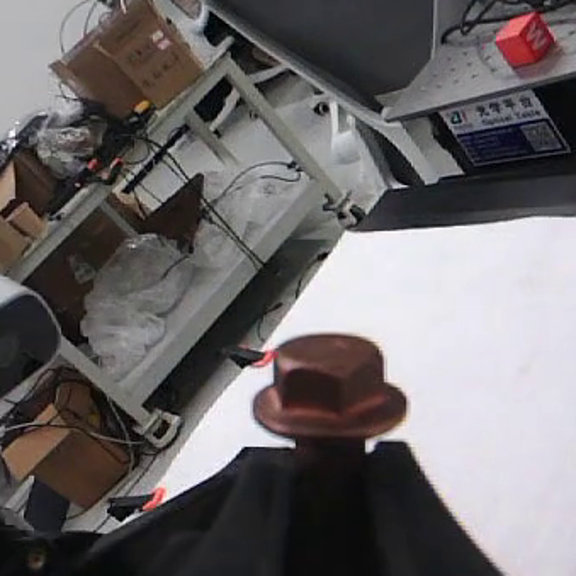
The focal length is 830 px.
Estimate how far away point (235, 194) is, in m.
3.071
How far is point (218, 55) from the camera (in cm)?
274.1
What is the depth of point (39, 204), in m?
2.427
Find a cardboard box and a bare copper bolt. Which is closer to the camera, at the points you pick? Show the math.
Cardboard box: at (75, 464), depth: about 257.3 cm
Bare copper bolt: at (328, 401), depth: about 10.3 cm
Comparison: 10.3 < 257.3
Closer to the camera: bare copper bolt
